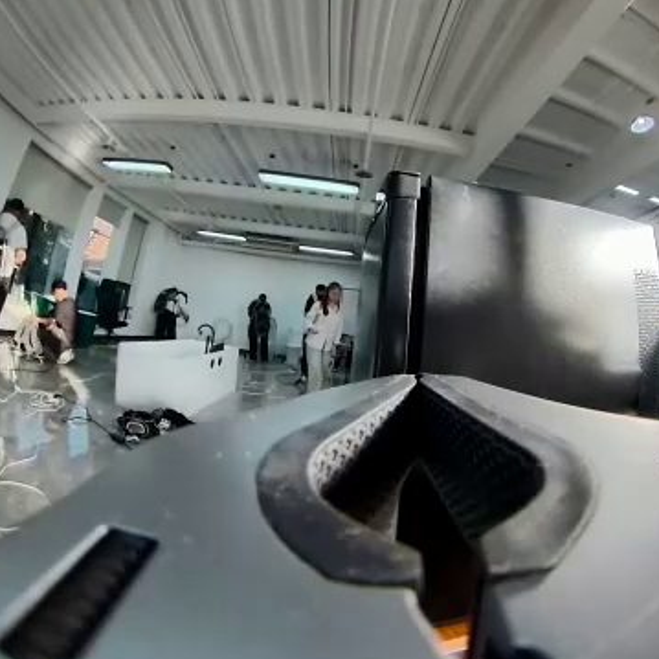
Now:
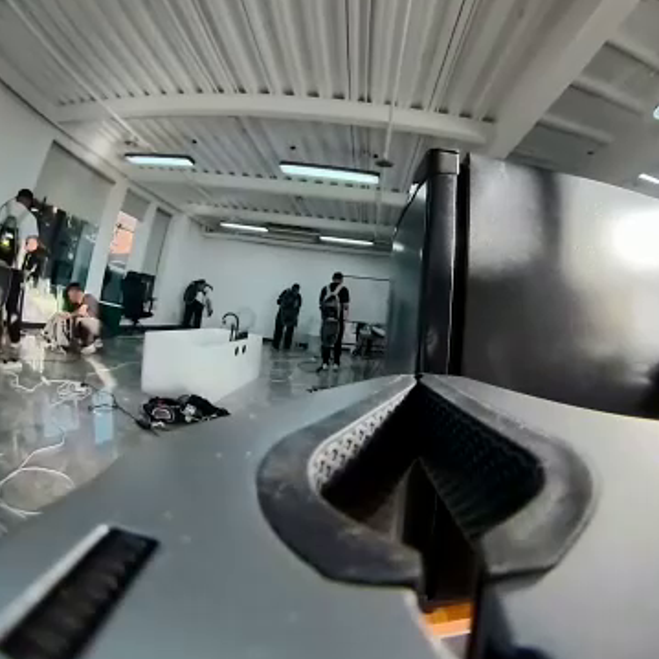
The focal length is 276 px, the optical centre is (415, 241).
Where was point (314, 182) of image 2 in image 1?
[293, 191]
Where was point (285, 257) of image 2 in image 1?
[261, 267]
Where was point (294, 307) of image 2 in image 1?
[266, 318]
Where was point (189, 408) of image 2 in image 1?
[164, 422]
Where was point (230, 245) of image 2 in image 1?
[206, 253]
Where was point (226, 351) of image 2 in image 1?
[202, 363]
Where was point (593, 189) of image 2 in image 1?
[559, 212]
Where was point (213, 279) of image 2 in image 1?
[188, 288]
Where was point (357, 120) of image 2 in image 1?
[336, 130]
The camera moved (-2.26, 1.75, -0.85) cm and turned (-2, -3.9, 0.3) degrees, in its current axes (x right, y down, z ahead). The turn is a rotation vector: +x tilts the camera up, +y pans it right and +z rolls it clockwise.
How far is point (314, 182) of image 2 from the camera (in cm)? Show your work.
Same point in image 1: (293, 191)
Lens distortion: too large to triangulate
Estimated depth ≈ 404.3 cm
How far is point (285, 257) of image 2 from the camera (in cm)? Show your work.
Same point in image 1: (261, 267)
Lens distortion: too large to triangulate
Estimated depth ≈ 465.6 cm
